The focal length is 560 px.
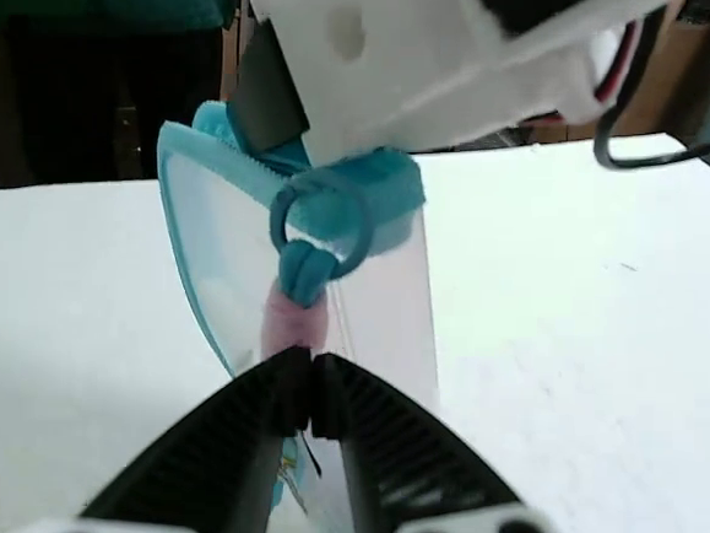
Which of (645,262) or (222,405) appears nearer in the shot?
(222,405)

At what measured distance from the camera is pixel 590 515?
0.32m

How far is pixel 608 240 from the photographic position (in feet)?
1.65

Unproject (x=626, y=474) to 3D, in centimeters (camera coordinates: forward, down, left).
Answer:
(34.0, 12.3, -16.0)

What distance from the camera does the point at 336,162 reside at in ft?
0.38

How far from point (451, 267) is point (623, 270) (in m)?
0.16

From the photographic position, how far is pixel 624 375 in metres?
0.40

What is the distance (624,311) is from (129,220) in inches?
14.74

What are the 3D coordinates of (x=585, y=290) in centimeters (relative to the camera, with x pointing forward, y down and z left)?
(44.9, 1.9, -18.1)

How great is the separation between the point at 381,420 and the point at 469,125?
5.7 centimetres

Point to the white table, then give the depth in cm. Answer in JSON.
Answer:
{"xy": [60, 294], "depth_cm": 32.6}

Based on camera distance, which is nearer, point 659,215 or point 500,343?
point 500,343

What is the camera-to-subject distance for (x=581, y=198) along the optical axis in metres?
0.54

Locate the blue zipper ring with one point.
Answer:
(318,224)

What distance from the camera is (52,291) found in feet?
1.07

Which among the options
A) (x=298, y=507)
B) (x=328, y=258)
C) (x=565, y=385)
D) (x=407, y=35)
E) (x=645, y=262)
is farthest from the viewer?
(x=645, y=262)

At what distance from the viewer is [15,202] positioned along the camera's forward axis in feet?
1.20

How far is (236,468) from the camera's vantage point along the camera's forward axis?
91mm

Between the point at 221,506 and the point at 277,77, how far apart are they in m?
0.08
